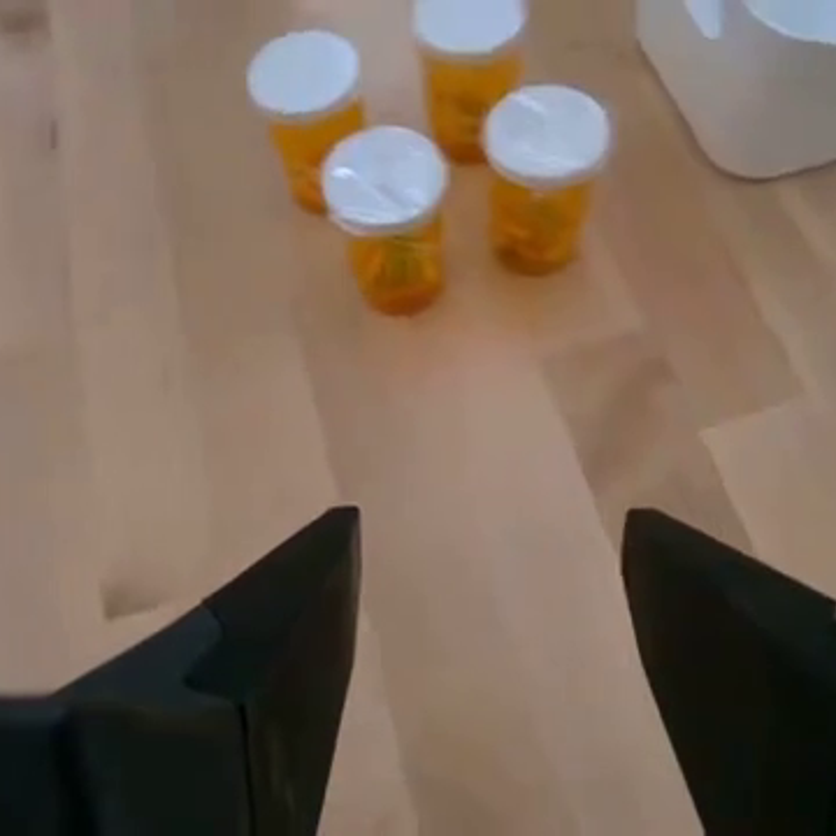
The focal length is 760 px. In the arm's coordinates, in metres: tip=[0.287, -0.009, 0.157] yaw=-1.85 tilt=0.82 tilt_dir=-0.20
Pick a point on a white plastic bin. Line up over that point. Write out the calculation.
White plastic bin: pixel (813, 82)
Spot straight below the gripper: (495, 686)
Error right in the picture ≈ 0.130 m
Error up in the picture ≈ 0.207 m
Picture right, in the arm's axes = (cos(yaw), sin(yaw)) = (cos(-1.85), sin(-1.85)) = (-0.276, -0.961)
Picture up, in the arm's axes = (-sin(yaw), cos(yaw)) = (0.961, -0.276)
Move = error right * picture right + error up * picture up = 0.130 * (-0.276, -0.961) + 0.207 * (0.961, -0.276) = (0.163, -0.182) m
New position = tip + move = (0.287, -0.009) + (0.163, -0.182) = (0.450, -0.191) m
Length of the move = sqrt(0.163^2 + (-0.182)^2) = 0.244 m
Already lined up (within 0.02 m)? 0.244 >= 0.02, so no
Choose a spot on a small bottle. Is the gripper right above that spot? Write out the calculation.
Small bottle: pixel (384, 177)
Spot straight below the gripper: (495, 686)
Error right in the picture ≈ -0.032 m
Error up in the picture ≈ 0.162 m
Picture right, in the arm's axes = (cos(yaw), sin(yaw)) = (cos(-1.85), sin(-1.85)) = (-0.276, -0.961)
Picture up, in the arm's axes = (-sin(yaw), cos(yaw)) = (0.961, -0.276)
Move = error right * picture right + error up * picture up = -0.032 * (-0.276, -0.961) + 0.162 * (0.961, -0.276) = (0.165, -0.014) m
New position = tip + move = (0.287, -0.009) + (0.165, -0.014) = (0.452, -0.023) m
Length of the move = sqrt(0.165^2 + (-0.014)^2) = 0.166 m
Lined up (within 0.02 m)? 0.166 >= 0.02, so no
